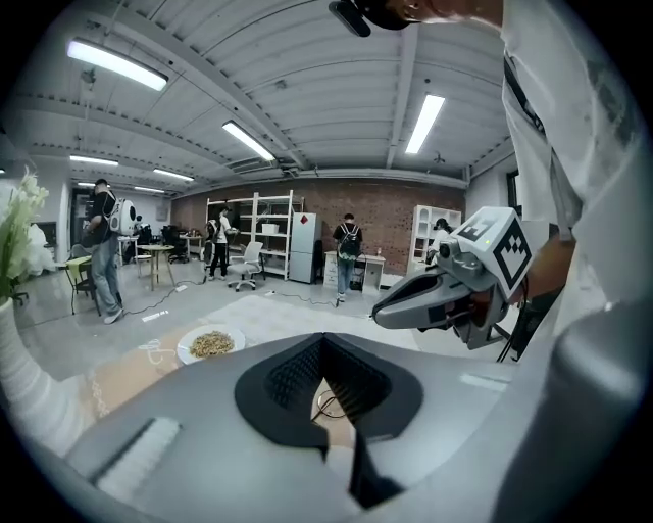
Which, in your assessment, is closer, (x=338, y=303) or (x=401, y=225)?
(x=338, y=303)

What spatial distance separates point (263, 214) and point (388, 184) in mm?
3185

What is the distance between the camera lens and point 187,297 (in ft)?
6.14

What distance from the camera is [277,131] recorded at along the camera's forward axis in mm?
2160

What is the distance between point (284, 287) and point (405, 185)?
3531 millimetres

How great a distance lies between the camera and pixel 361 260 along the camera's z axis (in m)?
3.15

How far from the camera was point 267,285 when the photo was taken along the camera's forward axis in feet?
9.76

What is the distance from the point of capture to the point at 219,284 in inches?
104.66

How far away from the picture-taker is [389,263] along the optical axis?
3360 mm

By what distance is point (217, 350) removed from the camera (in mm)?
250

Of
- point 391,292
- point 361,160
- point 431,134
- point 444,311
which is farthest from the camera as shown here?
point 361,160

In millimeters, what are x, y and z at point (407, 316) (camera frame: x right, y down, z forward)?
(88, 60, 139)

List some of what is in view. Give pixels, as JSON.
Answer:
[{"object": "glasses", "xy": [330, 401]}]

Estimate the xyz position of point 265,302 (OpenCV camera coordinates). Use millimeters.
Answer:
(-206, 169, 537)

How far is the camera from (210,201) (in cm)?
456.2

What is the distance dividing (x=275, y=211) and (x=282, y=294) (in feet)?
7.53

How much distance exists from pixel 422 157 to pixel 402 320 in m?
3.69

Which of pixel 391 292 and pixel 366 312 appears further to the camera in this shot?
pixel 366 312
